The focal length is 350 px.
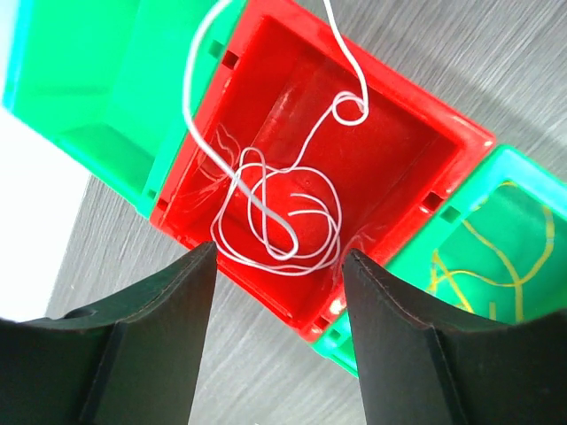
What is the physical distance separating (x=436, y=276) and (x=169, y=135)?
0.194 meters

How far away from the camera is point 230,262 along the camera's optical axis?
0.809ft

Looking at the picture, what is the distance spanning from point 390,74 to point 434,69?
0.083 meters

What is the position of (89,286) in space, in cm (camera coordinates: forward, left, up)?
(36.7, 20.9, -7.9)

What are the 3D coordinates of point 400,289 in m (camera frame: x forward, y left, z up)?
(0.096, -0.032, -0.021)

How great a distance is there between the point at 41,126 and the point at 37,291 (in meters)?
0.253

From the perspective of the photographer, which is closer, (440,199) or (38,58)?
(440,199)

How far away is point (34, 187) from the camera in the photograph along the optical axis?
1.042ft

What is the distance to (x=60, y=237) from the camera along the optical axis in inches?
14.11

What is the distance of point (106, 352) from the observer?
0.192ft

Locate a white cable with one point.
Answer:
(275,212)

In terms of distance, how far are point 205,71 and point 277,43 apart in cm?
4.0

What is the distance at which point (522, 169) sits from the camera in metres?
0.135

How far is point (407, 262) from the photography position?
0.165m

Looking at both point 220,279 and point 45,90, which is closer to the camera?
point 45,90

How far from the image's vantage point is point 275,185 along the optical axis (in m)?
0.256

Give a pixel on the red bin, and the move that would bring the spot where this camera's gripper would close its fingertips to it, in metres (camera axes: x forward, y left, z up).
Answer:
(390,115), offset (0.066, -0.068, 0.078)

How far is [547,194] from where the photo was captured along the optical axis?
0.440 ft

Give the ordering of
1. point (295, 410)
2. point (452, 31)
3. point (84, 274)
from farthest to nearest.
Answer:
1. point (84, 274)
2. point (295, 410)
3. point (452, 31)
